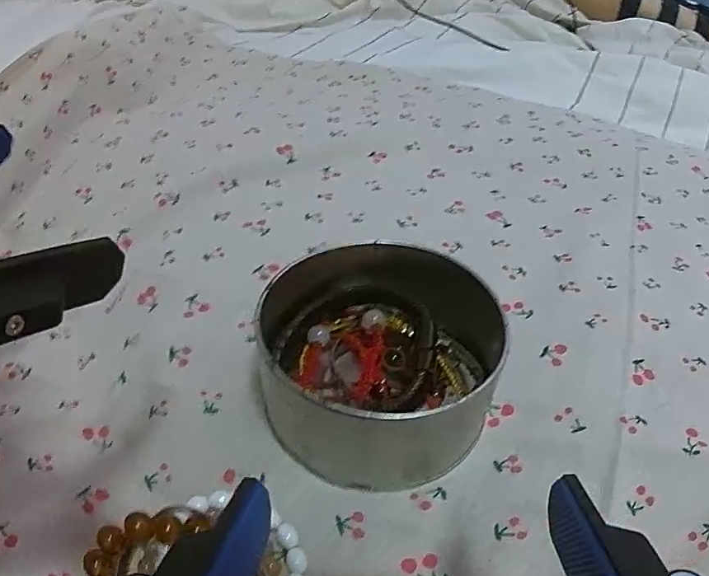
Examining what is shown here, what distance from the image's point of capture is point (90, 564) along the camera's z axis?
5.64 inches

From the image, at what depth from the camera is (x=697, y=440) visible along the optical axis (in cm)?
18.0

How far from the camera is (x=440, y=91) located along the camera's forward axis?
491 millimetres

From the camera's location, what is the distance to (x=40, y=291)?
10.5 cm

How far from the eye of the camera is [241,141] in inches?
15.12

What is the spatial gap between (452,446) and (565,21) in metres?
0.85

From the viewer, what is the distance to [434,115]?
0.43 meters

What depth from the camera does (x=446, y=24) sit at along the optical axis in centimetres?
67.0

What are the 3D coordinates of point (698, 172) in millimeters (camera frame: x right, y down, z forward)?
(300, -115, 371)

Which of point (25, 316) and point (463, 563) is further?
point (463, 563)

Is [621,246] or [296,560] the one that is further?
[621,246]

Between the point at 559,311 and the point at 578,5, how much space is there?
814 mm

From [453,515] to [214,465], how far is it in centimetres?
9.7

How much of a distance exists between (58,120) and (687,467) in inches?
20.93

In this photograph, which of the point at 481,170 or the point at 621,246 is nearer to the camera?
the point at 621,246

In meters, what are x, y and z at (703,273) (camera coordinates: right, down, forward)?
(0.227, -0.017, 0.278)

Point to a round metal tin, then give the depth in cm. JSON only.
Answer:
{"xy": [375, 443], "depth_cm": 16.5}

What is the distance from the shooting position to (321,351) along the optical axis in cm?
22.3
